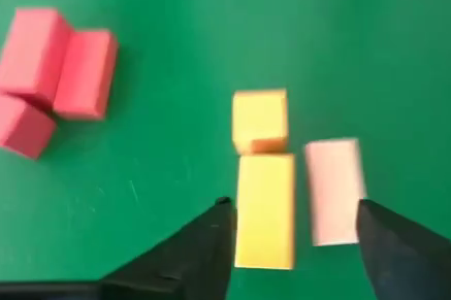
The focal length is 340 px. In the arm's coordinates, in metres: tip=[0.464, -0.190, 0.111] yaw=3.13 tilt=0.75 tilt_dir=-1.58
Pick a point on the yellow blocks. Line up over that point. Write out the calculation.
Yellow blocks: at (264, 208)
Spot straight below the gripper: (288, 241)
Offset right in the image ~ -0.012 m
Offset up in the image ~ 0.017 m
Image right, in the arm's axes = (cos(yaw), sin(yaw)) = (cos(3.13), sin(3.13)) = (-1.000, 0.012)
Image up, in the arm's axes = (-sin(yaw), cos(yaw)) = (-0.012, -1.000)
Move = offset right * image right + offset up * image up = -0.012 * (-1.000, 0.012) + 0.017 * (-0.012, -1.000) = (0.012, -0.017) m
Goal = tip + move = (0.464, -0.190) + (0.012, -0.017) = (0.476, -0.207) m
Length of the move = sqrt(0.012**2 + (-0.017)**2) = 0.021 m
Lined up before the move (within 0.02 m)? 0.021 >= 0.02, so no
